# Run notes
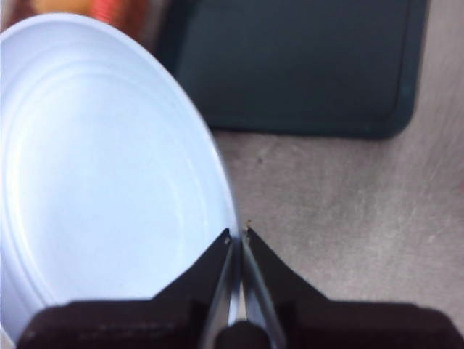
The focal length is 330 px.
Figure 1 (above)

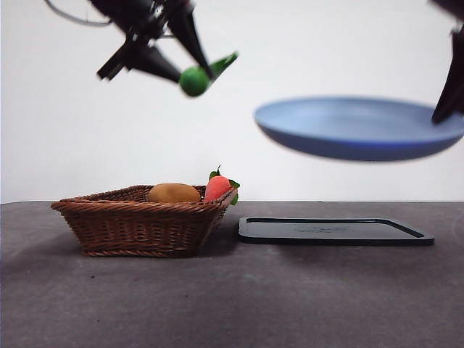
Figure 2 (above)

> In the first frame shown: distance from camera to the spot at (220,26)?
34.7 centimeters
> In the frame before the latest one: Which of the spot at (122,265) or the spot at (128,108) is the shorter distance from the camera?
the spot at (128,108)
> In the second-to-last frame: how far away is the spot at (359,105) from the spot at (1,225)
27.0 centimeters
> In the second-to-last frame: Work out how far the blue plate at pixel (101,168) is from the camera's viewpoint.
17.4 centimeters
